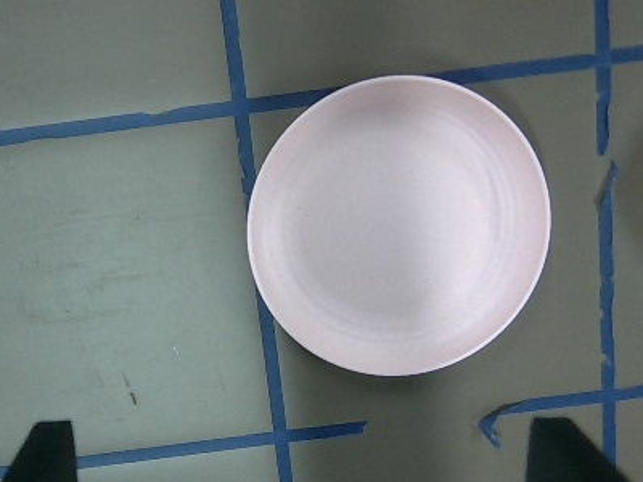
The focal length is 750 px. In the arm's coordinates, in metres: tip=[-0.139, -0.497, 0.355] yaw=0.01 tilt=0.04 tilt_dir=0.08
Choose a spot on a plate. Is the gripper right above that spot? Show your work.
Plate: pixel (399, 212)
Going straight down, the gripper lands at: (257, 210)
Error right in the picture ≈ 0.097 m
Error up in the picture ≈ -0.006 m
Picture right, in the arm's axes = (cos(yaw), sin(yaw)) = (cos(0.01), sin(0.01)) = (1.000, 0.010)
Picture up, in the arm's axes = (-sin(yaw), cos(yaw)) = (-0.010, 1.000)
Move = error right × picture right + error up × picture up = 0.097 × (1.000, 0.010) + (-0.006) × (-0.010, 1.000) = (0.097, -0.005) m
Goal = tip + move = (-0.139, -0.497) + (0.097, -0.005) = (-0.042, -0.502) m
Distance to move = √(0.097² + (-0.005)²) = 0.097 m
Lined up (within 0.02 m)? 0.097 ≥ 0.02, so no
